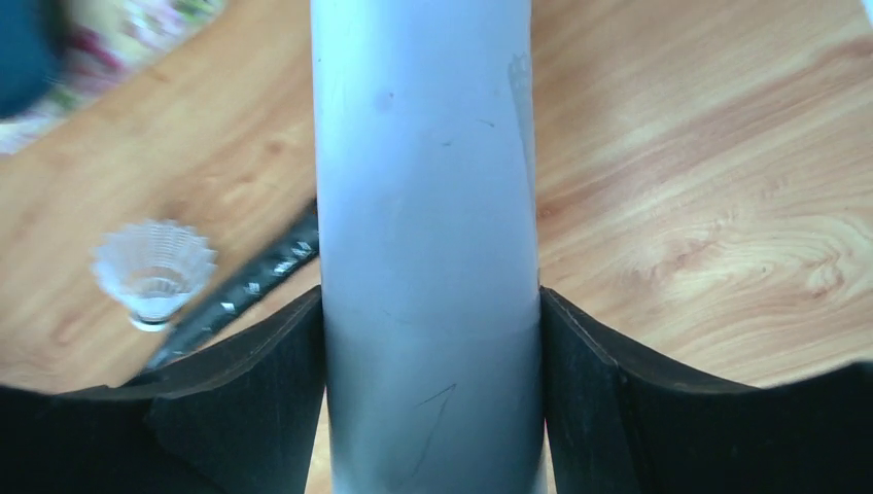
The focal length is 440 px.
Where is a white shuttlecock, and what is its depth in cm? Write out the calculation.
Position in the image: (152, 268)
Edge pixels: (118, 231), (188, 299)
Size in pixels = sqrt((188 - 118)**2 + (299 - 231)**2) = 98 px
Actual size ~ 5.8 cm
Depth = focal length * actual size / size in pixels = 440 * 5.8 / 98 = 26.0 cm
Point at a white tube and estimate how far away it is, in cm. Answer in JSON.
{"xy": [422, 76], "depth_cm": 10.0}
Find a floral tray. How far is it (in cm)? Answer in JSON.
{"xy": [126, 31], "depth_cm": 25.4}
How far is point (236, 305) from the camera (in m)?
0.281
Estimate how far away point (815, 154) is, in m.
0.193
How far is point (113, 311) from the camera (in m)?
0.340
